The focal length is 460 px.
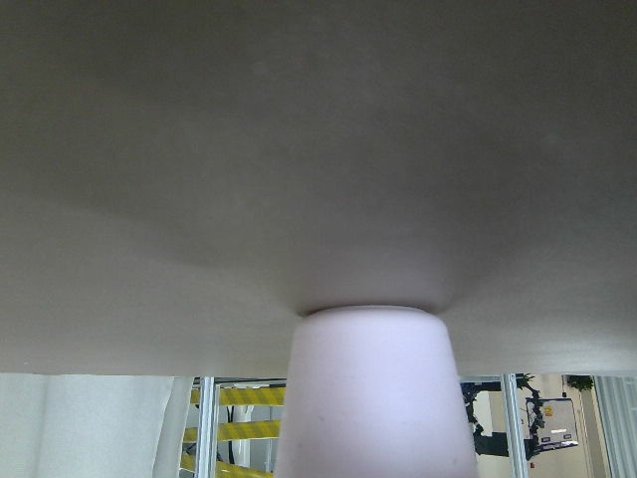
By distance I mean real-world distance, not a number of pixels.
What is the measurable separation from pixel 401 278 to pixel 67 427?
128.0 centimetres

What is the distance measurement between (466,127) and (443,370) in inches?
4.55

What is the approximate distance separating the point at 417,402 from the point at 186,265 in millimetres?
81

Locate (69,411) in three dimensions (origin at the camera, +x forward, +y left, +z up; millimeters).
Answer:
(1147, 620, -422)

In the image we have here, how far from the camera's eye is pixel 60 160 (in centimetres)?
6.2

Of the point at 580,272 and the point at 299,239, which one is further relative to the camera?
the point at 580,272

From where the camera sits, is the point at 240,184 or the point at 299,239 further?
the point at 299,239

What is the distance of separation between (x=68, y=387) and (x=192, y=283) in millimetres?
1234

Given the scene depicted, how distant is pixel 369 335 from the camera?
0.153 m

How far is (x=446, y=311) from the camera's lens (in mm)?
175

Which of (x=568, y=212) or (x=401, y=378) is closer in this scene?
(x=568, y=212)

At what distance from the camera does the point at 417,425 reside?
0.449ft

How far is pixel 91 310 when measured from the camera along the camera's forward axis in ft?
0.554

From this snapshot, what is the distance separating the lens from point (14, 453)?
3.473 ft

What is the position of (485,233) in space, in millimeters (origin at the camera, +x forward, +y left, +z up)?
(91, -33, 2)

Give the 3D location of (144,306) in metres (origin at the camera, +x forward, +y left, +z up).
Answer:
(0.163, 0.061, -0.023)

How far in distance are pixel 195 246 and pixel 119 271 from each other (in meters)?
0.031

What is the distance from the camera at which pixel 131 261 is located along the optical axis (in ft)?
0.358

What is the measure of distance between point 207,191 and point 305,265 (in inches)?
1.76

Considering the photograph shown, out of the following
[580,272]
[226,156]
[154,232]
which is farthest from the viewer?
[580,272]

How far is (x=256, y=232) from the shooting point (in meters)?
0.090

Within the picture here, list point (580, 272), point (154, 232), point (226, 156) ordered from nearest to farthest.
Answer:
point (226, 156)
point (154, 232)
point (580, 272)

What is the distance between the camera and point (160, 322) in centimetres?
19.9
